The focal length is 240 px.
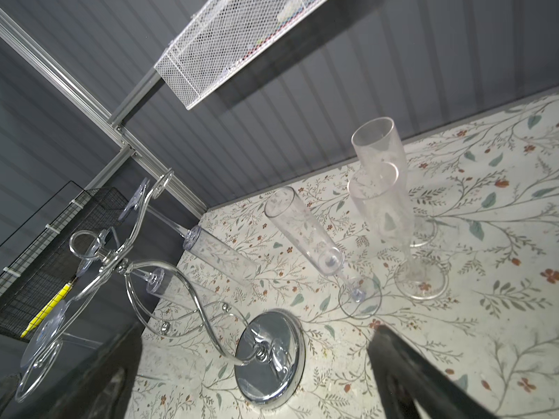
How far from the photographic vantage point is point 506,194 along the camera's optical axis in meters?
0.399

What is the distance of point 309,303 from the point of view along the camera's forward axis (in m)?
0.466

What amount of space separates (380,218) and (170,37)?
61.5cm

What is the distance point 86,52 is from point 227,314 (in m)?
0.791

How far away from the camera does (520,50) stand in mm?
458

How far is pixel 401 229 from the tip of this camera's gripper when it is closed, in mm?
250

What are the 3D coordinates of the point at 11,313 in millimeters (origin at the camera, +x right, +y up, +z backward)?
(-648, -237, -506)

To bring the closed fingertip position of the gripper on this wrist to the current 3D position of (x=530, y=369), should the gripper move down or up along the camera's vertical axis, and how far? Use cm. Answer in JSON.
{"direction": "down", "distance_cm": 10.9}

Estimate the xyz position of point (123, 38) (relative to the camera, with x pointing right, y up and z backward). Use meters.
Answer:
(-0.407, 0.418, -0.565)

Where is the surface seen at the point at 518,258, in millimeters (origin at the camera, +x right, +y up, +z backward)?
(309, -59, -343)

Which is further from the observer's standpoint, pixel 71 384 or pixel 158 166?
pixel 158 166

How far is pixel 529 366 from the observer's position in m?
0.283

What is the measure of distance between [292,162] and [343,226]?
29.9cm

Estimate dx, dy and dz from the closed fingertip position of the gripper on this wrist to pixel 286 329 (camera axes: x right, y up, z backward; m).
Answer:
(0.021, -0.156, -0.343)

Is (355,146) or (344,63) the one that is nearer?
(355,146)

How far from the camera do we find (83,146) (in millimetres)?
707

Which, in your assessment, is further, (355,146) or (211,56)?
(211,56)

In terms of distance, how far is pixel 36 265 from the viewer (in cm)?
55.7

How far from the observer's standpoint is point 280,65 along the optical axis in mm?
546

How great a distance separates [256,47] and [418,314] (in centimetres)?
47.5

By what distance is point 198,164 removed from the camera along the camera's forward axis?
2.809 ft

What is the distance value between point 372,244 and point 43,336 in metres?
0.505

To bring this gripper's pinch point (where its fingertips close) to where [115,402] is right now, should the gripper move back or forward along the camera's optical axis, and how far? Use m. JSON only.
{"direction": "back", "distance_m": 0.023}

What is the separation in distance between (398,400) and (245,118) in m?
0.672

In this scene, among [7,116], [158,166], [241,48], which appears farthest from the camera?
[158,166]

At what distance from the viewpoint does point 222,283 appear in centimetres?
64.6

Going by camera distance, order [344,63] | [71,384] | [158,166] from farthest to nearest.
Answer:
[158,166], [344,63], [71,384]
